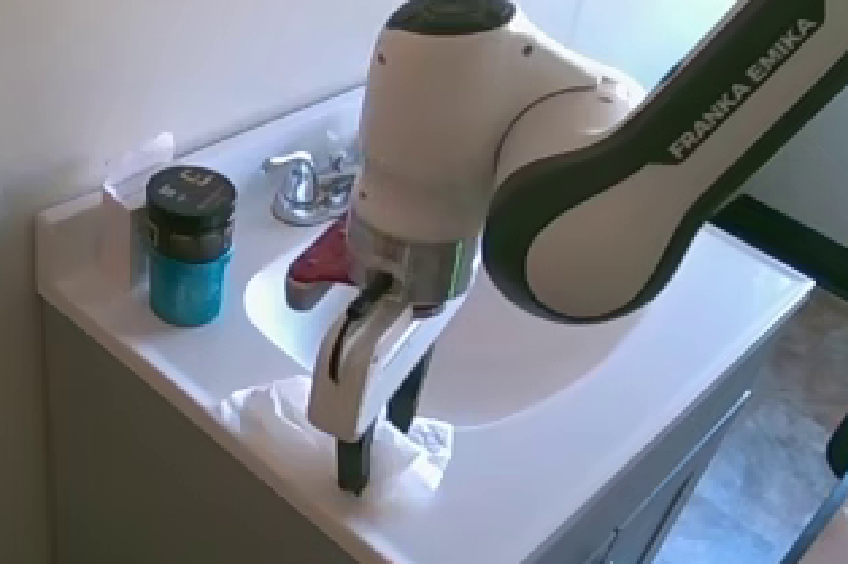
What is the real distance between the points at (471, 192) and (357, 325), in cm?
10.2
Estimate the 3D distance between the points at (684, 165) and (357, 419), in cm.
24.9
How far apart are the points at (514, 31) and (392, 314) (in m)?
0.181
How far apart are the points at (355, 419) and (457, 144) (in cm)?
17.8
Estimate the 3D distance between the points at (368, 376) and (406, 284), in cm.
6.2
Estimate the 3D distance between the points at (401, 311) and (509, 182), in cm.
13.2
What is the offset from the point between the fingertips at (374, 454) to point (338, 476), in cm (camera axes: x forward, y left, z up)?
-4.0, 2.8, -1.2
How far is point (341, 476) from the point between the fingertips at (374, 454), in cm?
5.1
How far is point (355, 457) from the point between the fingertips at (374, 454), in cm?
6.9
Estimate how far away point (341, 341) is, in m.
0.624
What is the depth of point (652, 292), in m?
0.543
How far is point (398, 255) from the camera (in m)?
0.643
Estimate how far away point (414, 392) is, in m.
0.807
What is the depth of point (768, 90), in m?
0.485
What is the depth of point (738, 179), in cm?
50.8
